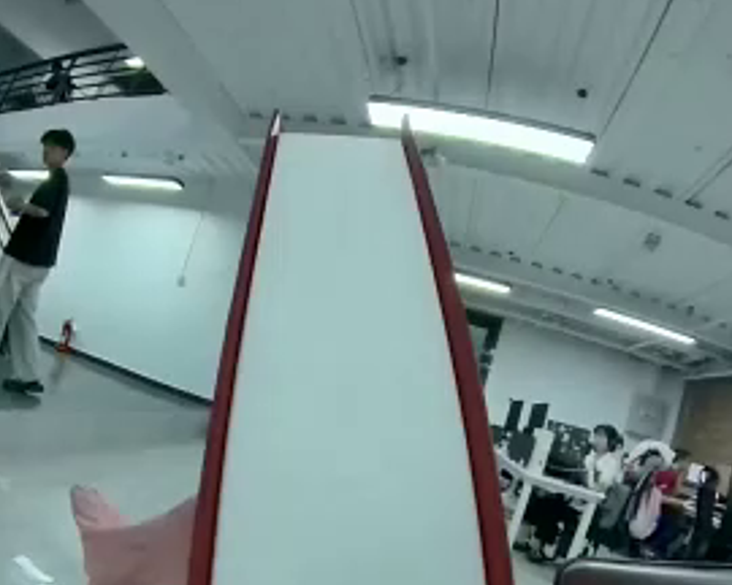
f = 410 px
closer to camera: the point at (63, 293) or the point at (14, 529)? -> point at (14, 529)
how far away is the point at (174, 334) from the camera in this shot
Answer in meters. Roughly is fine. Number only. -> 4.3
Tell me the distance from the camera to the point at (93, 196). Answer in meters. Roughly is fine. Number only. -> 5.0
